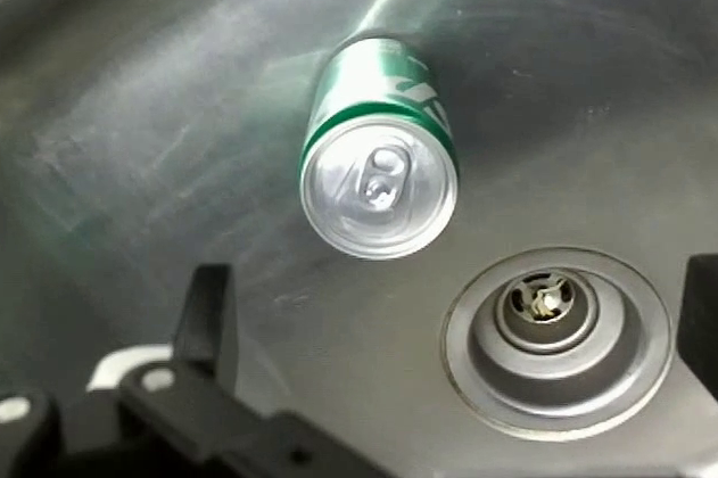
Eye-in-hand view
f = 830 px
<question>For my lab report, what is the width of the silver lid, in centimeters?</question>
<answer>A grasp on the silver lid requires a jaw opening of about 5.1 cm.</answer>
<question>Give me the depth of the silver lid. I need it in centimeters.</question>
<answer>The silver lid lies at roughly 27.8 cm from the camera.</answer>
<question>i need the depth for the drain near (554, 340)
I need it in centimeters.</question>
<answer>The drain near (554, 340) lies at roughly 42.2 cm from the camera.</answer>
